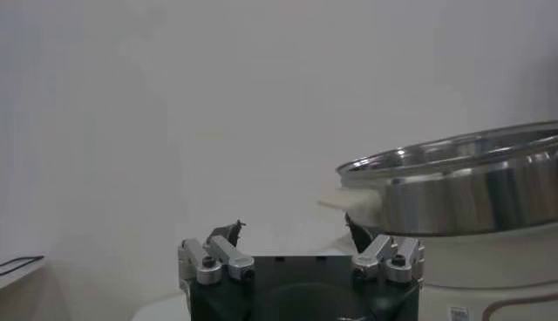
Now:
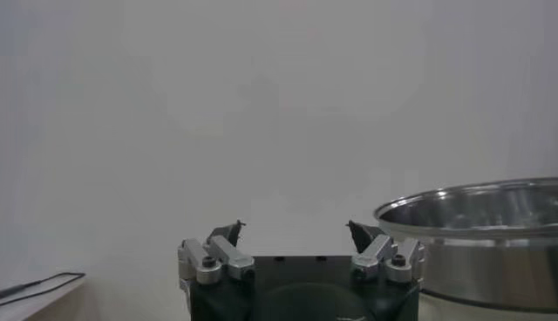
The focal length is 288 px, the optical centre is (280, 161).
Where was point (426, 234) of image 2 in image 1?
[383, 175]
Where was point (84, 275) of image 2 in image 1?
[42, 257]
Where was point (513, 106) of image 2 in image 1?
[467, 74]
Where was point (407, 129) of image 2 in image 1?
[370, 97]
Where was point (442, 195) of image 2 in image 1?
[401, 154]
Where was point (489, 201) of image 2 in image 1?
[444, 155]
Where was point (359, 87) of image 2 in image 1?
[323, 55]
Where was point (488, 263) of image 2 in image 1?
[438, 195]
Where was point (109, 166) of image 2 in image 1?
[64, 141]
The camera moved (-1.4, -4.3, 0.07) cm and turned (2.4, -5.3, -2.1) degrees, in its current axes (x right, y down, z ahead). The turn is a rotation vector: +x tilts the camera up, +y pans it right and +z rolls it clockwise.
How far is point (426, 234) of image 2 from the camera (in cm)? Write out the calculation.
Match in image 1: (383, 175)
Lens distortion: small
Corrected for the turn = (383, 175) rotated by (-2.4, 5.3, 2.1) degrees = (414, 192)
Parallax in y = 192 − 234 = -42 px
Pixels from centre = 192 − 161 = 31 px
Depth = (focal length × move down − pixels from centre × move ahead) ÷ parallax = (288 × (-4.3) − 31 × 0.07) ÷ (-42) = (-1238.4 − 2.17) ÷ (-42) = -1240.57 ÷ (-42) = 29.5 cm
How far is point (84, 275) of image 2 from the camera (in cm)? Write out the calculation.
Match in image 1: (42, 257)
Lens distortion: small
Corrected for the turn = (42, 257) rotated by (-2.4, 5.3, 2.1) degrees = (78, 256)
Parallax in y = 256 − 275 = -19 px
Pixels from centre = 256 − 161 = 95 px
Depth = (focal length × move down − pixels from centre × move ahead) ÷ parallax = (288 × (-4.3) − 95 × 0.07) ÷ (-19) = (-1238.4 − 6.65) ÷ (-19) = -1245.05 ÷ (-19) = 65.5 cm
